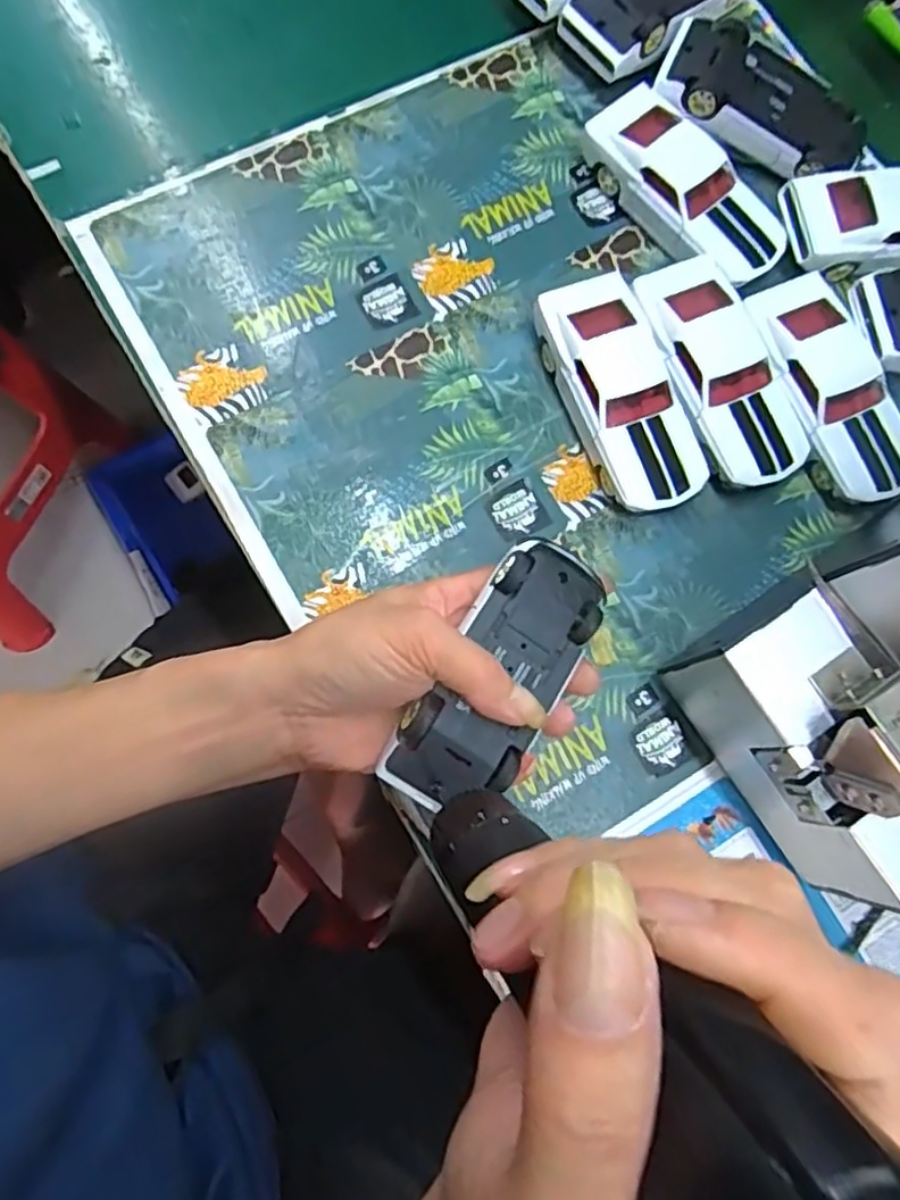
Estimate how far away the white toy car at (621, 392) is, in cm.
38.8
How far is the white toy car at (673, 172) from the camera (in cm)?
41.7
